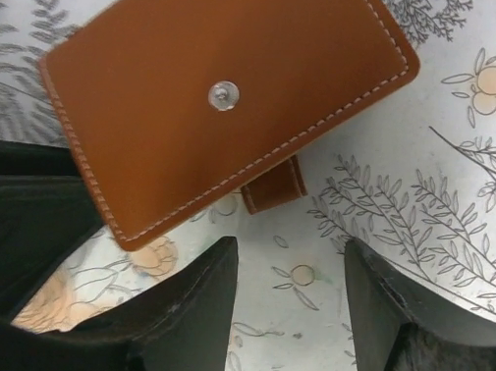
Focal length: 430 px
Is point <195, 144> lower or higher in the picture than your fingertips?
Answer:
higher
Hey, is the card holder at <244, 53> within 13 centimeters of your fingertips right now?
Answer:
yes
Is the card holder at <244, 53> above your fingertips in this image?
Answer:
yes
